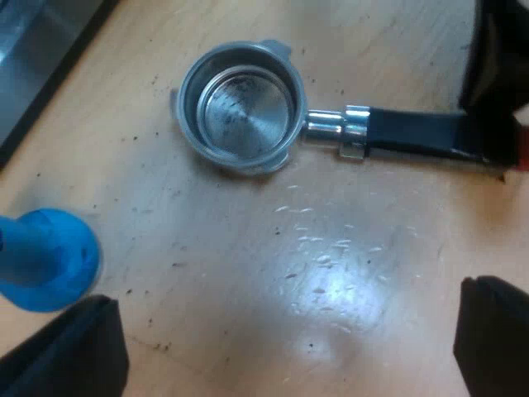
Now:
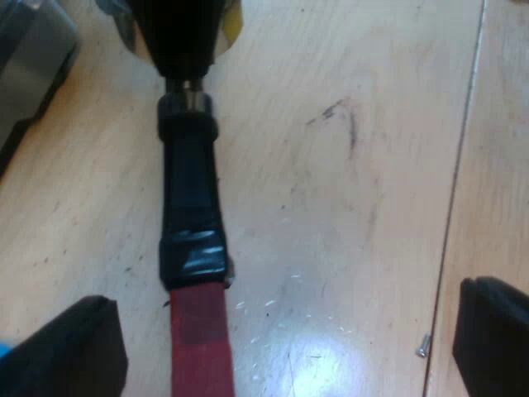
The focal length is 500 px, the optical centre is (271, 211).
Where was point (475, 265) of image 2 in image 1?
out of view
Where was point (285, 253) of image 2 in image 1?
[403, 198]
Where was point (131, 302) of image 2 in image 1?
[218, 209]
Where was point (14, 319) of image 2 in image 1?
[91, 196]
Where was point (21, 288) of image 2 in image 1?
[104, 163]
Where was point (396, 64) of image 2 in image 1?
out of view
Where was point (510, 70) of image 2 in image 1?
out of view
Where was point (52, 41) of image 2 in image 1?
out of view
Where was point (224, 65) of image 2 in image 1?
out of view
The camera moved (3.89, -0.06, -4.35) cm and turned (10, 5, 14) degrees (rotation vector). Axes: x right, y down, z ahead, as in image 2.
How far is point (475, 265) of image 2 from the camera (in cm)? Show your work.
Same point in image 1: out of view, so can't triangulate
Depth by eye ≈ 30.3 cm
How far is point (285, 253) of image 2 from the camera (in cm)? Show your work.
Same point in image 1: (403, 198)
Lens distortion: small
Without the rotation = (403, 198) rotated by (-10, -5, -14) degrees = (362, 258)
Disparity in x = 362 - 285 = 77 px
Pixels from centre = 362 - 271 = 91 px
Depth = (focal length * move right - pixels from centre * move ahead) / disparity = (500 * 3.89 - 91 * (-4.35)) / 77 = (1945 - (-395.85)) / 77 = 2340.85 / 77 = 30.4 cm
